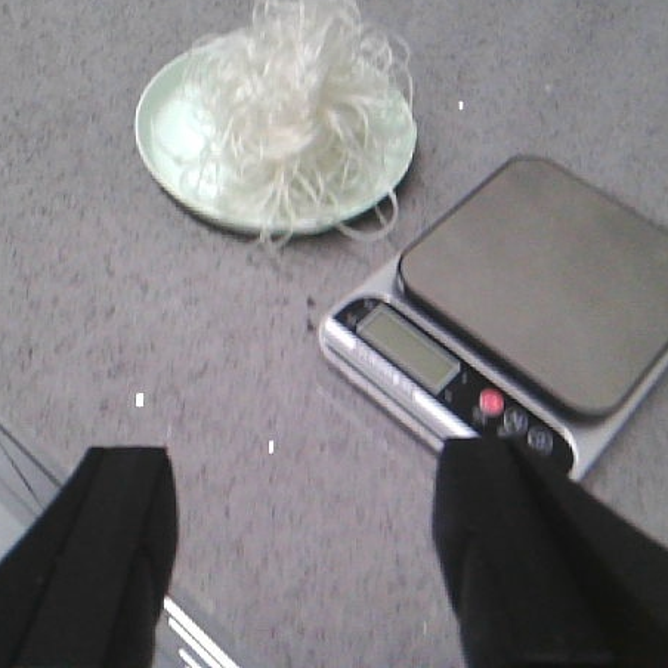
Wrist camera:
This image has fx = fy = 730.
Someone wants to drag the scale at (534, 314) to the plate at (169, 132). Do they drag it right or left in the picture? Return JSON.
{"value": "left"}
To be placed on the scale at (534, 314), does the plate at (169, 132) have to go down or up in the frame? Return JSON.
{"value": "down"}
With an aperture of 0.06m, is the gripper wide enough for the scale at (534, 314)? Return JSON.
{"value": false}
